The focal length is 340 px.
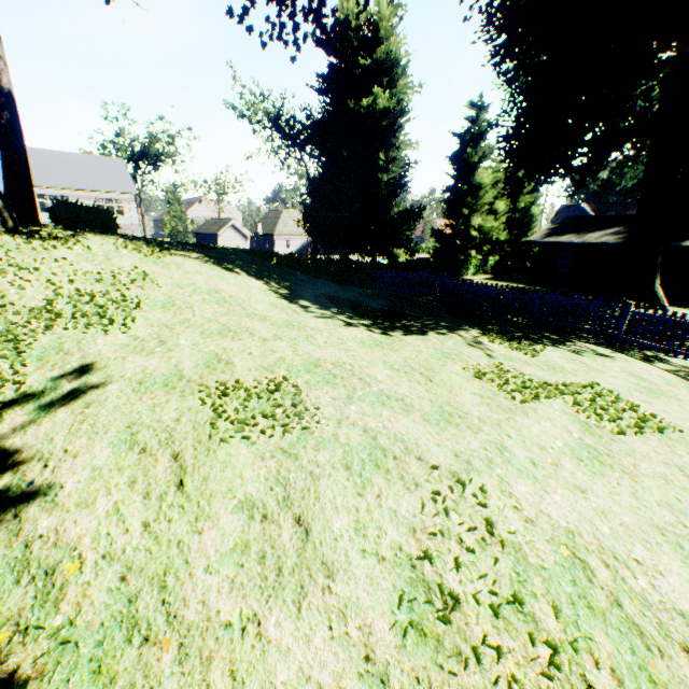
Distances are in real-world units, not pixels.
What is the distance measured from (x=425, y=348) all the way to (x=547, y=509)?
4170 mm

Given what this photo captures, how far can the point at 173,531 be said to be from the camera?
3031 millimetres

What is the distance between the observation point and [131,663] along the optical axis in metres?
2.32

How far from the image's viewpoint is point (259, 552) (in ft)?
9.18

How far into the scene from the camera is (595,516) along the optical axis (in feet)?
11.8

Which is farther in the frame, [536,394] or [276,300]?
[276,300]

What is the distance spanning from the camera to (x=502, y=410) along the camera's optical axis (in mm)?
5148

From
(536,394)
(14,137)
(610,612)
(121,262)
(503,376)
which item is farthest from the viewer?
(14,137)

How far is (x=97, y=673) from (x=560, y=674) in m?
3.23

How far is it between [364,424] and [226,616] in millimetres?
2272

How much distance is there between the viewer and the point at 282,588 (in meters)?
2.67

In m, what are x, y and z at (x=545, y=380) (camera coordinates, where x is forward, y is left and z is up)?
(6.57, -3.83, -0.69)

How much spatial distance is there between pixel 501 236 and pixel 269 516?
4290 cm

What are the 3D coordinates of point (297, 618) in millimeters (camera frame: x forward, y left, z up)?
(2564, 349, -2040)

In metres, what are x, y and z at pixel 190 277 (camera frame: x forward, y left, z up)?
(8.71, 3.91, 1.70)

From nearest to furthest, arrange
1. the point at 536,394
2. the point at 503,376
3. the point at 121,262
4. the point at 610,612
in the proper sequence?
the point at 610,612 < the point at 536,394 < the point at 503,376 < the point at 121,262

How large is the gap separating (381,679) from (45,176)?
5128 centimetres

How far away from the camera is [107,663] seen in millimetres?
2305

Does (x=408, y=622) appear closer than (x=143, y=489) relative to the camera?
Yes

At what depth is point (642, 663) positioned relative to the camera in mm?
2705

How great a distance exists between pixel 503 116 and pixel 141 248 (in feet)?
88.7

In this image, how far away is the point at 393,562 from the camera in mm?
2906
